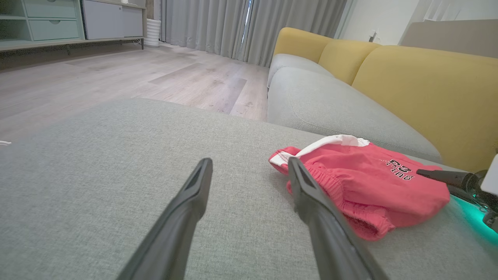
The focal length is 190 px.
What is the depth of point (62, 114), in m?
0.902
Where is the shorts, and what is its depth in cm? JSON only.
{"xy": [361, 182], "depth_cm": 18.3}
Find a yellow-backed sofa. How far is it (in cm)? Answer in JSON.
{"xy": [409, 74], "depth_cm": 92.4}
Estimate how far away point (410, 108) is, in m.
0.863
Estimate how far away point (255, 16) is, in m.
3.092
